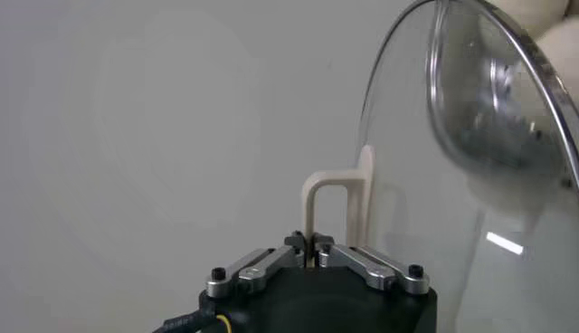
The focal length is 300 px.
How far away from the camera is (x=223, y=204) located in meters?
0.583

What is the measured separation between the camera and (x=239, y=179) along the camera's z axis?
0.568 meters

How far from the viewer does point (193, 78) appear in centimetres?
52.5

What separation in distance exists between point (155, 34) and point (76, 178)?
1.023 ft

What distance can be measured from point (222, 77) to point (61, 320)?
63.2 cm

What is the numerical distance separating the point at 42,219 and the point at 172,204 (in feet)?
0.856

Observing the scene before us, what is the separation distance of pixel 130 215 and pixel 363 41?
542mm

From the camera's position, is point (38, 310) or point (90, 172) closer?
point (90, 172)

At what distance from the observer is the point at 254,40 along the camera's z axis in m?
0.501

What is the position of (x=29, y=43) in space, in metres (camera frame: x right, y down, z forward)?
(-0.449, -0.219, 0.511)

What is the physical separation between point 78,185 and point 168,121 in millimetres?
221

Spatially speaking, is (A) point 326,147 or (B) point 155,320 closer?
(A) point 326,147

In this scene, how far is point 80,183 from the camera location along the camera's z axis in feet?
1.872

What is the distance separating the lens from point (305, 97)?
1.717 ft

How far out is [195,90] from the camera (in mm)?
530

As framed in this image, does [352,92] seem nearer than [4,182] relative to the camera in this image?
Yes

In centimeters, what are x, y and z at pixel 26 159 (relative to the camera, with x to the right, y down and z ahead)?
(-49.7, -2.2, 55.9)

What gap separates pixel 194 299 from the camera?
641 millimetres

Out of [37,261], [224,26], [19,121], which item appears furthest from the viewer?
[37,261]

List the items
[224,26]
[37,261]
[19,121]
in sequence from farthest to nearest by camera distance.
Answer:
[37,261], [19,121], [224,26]

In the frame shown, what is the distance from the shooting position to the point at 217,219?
593 millimetres

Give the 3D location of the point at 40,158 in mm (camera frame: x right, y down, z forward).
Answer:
(-472, -24, 559)

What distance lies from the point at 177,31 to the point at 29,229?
49.2 centimetres
